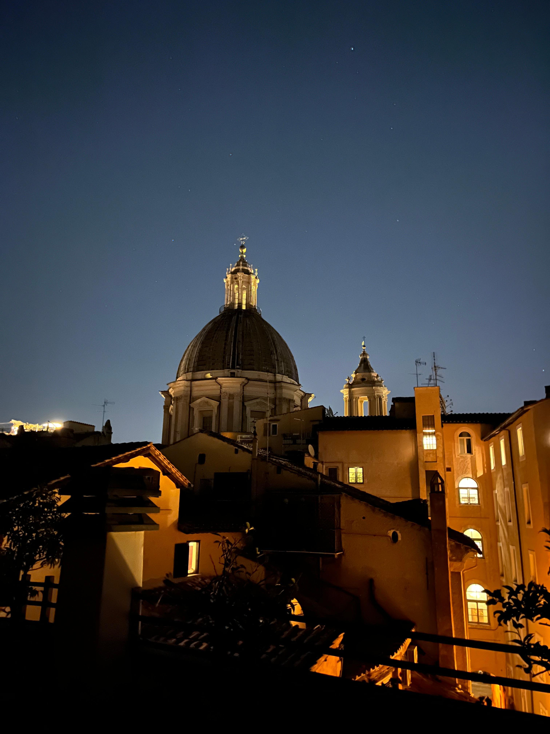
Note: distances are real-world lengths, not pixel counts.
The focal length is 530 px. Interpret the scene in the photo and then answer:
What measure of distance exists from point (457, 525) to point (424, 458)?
3933mm

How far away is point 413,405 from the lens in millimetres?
32438

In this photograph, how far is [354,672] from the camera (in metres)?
15.0

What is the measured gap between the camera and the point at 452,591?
20.2 m

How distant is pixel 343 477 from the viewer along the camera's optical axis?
1180 inches

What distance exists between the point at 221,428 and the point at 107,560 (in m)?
48.6

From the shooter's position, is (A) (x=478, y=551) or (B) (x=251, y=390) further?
(B) (x=251, y=390)

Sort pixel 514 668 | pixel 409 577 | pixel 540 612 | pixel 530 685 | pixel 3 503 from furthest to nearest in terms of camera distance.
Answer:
pixel 514 668, pixel 409 577, pixel 3 503, pixel 540 612, pixel 530 685

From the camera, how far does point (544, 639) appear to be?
19438 mm

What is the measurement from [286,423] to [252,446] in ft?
37.2

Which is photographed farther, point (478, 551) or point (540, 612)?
point (478, 551)

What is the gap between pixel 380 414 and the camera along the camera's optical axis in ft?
177

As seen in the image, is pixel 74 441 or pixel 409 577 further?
pixel 74 441

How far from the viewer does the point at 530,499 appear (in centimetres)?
2159

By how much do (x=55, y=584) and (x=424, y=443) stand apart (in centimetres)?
2506

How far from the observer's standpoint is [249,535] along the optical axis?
20062 mm

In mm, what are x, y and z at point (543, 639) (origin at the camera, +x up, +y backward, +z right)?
(-9977, -19562, 9844)

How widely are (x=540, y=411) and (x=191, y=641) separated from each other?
16.3 metres

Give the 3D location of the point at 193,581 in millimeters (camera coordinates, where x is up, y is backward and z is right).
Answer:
(-6874, -17109, -2612)

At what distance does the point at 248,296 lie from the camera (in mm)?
67938

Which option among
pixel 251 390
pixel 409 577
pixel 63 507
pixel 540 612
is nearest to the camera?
pixel 540 612

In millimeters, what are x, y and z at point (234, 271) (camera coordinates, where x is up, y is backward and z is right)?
(12226, -68750, -5253)

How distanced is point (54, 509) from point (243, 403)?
46.4 meters
